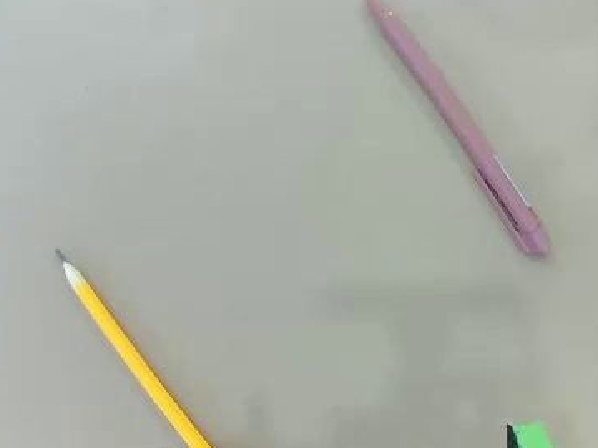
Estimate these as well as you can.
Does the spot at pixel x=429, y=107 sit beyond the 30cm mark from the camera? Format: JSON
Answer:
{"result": false}
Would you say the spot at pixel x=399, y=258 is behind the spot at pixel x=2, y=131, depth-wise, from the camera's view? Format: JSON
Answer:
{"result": false}
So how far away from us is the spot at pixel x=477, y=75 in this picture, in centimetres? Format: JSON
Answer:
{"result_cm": 25.8}
